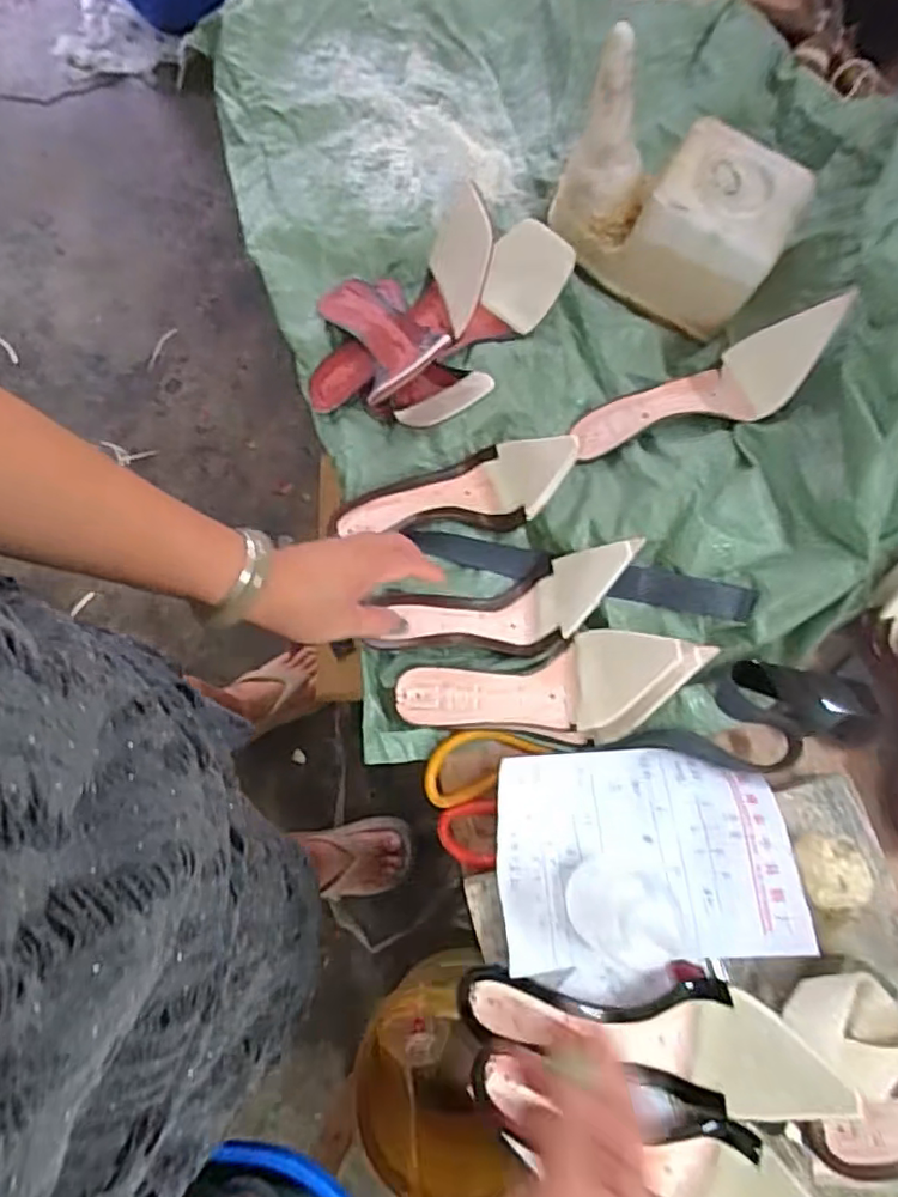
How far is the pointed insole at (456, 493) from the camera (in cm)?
61.8
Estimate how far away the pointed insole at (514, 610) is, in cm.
59.0
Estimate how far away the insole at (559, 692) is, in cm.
56.3
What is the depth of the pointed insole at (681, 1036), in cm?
45.9
